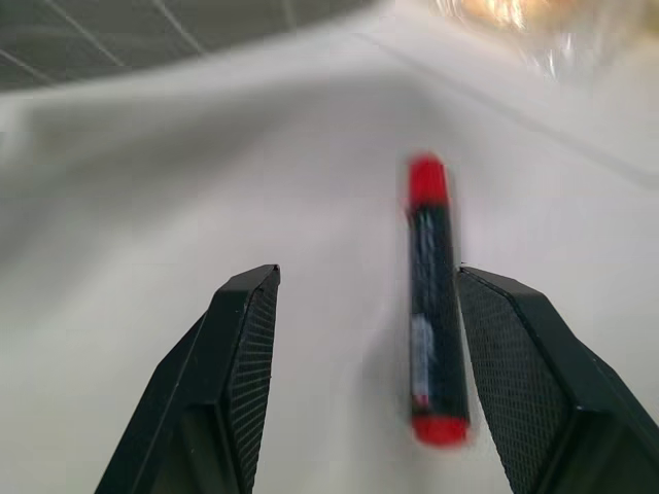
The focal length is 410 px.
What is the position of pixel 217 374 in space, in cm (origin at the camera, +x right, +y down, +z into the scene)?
(-1.6, 2.0, 6.3)

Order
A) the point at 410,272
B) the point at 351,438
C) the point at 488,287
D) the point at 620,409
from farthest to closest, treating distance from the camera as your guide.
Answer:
the point at 410,272
the point at 351,438
the point at 488,287
the point at 620,409

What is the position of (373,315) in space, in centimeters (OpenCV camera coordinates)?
(1.9, 2.6, 15.6)

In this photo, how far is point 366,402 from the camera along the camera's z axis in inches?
5.34

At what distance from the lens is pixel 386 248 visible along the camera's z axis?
0.176 m

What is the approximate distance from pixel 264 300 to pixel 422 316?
0.265 ft

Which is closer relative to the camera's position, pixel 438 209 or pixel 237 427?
pixel 237 427

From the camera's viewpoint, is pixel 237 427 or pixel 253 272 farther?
pixel 253 272

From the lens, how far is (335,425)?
0.424ft

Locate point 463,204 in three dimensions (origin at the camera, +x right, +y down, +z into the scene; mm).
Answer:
(65, -20, 191)

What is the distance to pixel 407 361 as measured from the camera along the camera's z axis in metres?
0.146

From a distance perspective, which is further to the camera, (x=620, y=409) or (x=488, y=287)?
(x=488, y=287)

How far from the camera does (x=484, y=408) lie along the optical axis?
0.085 m

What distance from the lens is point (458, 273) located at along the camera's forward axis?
10.8 centimetres

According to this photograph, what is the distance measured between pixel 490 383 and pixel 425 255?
0.085m

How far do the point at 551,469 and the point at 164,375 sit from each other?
0.203 ft

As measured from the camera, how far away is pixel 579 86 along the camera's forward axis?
9.81 inches

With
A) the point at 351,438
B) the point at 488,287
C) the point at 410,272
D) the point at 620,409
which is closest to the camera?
the point at 620,409

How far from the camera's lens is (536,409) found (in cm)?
6.4

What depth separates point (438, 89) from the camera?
250mm

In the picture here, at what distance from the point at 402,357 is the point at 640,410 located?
0.092 meters

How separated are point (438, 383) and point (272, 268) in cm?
7.2

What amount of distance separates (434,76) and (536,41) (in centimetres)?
7.7
